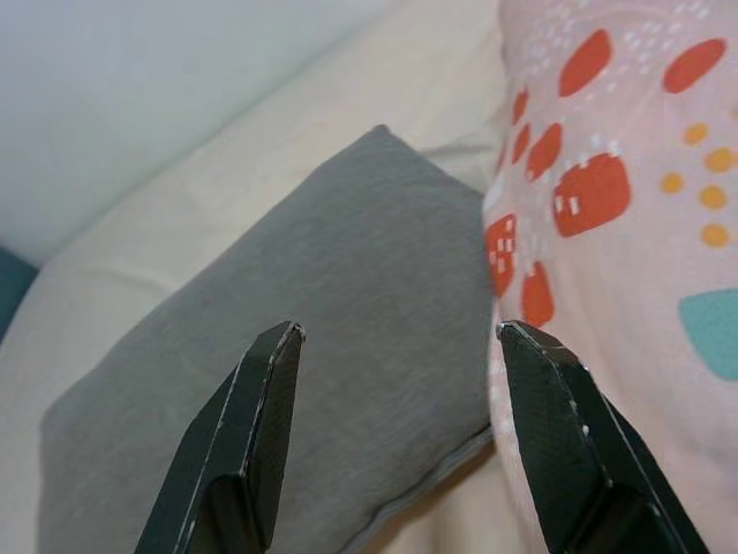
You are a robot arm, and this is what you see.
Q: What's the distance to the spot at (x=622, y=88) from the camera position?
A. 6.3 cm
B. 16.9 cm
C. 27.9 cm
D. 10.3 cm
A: B. 16.9 cm
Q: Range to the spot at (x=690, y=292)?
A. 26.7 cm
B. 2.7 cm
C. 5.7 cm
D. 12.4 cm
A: D. 12.4 cm
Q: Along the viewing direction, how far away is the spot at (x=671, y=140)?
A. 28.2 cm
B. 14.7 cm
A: B. 14.7 cm
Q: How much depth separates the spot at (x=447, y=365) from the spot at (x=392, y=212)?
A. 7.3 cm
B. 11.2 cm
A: A. 7.3 cm
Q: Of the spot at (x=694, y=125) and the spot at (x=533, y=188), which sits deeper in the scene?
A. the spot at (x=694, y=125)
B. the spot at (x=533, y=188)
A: B. the spot at (x=533, y=188)
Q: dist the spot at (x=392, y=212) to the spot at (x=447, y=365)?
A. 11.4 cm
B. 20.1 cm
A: A. 11.4 cm
